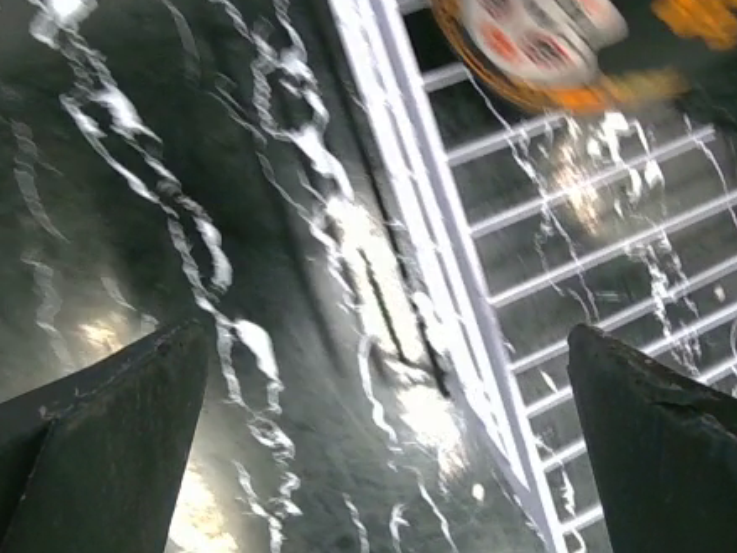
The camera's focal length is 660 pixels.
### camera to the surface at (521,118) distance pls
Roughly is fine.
28 cm

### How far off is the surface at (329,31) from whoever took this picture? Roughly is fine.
25 cm

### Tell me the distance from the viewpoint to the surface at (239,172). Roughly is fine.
25 cm

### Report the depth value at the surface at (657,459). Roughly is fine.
10 cm

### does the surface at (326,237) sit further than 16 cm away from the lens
Yes

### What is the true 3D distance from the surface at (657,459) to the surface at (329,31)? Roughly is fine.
20 cm

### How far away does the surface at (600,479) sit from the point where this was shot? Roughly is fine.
13 cm

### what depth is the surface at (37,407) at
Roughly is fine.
9 cm

